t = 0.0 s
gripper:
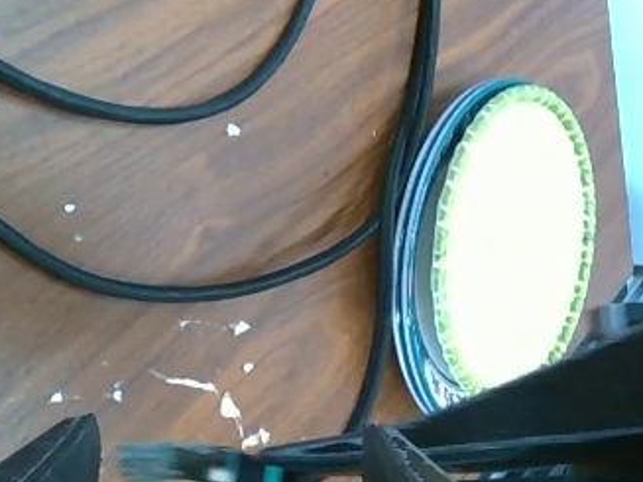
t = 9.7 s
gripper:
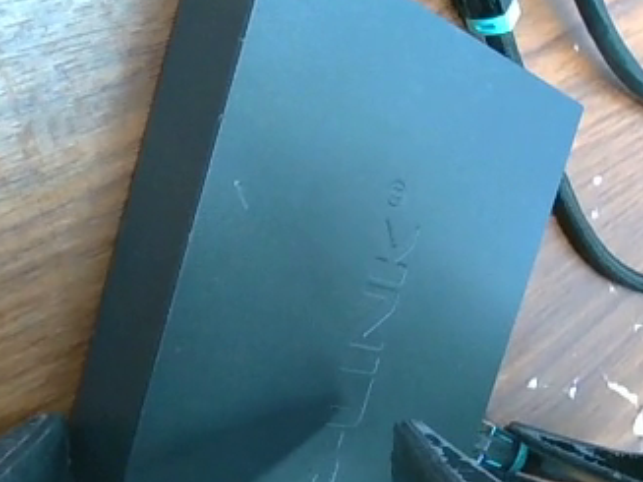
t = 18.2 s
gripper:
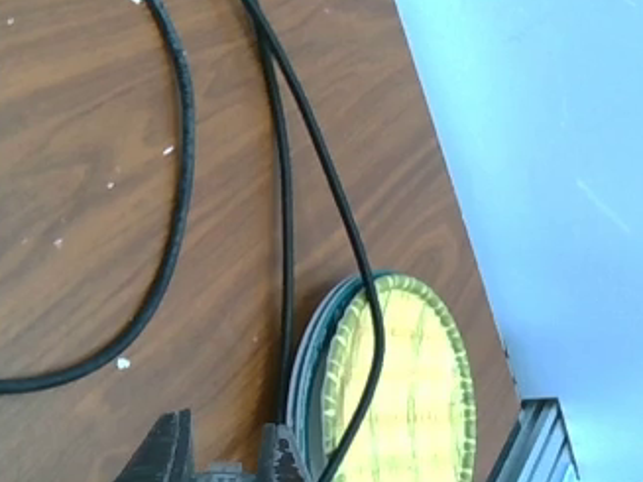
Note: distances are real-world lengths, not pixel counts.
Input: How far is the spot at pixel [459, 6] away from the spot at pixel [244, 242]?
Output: 33.6 cm
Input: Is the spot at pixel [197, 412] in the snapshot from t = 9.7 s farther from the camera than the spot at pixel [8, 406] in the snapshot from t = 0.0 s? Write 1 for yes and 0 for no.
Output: 0
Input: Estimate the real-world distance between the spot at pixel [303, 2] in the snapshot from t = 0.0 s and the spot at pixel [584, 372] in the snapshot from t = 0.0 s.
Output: 24.3 cm
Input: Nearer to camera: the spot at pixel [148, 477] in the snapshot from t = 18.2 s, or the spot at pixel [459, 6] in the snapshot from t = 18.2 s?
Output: The spot at pixel [148, 477] in the snapshot from t = 18.2 s
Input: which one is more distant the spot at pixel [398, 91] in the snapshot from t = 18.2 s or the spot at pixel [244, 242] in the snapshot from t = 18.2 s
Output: The spot at pixel [398, 91] in the snapshot from t = 18.2 s
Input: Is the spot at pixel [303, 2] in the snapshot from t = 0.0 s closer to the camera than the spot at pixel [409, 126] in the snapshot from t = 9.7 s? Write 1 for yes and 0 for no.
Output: 0
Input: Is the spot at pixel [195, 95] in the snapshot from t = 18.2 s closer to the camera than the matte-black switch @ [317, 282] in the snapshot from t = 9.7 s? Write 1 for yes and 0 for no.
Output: 0
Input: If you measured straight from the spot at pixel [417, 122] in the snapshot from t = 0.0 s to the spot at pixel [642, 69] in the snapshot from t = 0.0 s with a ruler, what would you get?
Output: 33.6 cm
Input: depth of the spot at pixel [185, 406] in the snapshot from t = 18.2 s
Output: 36.6 cm
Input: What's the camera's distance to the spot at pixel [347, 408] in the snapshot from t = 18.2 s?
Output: 41.7 cm
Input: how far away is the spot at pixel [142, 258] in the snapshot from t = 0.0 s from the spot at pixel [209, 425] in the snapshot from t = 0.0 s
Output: 8.1 cm
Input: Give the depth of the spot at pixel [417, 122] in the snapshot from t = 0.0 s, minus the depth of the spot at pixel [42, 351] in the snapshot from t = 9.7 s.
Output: 25.7 cm
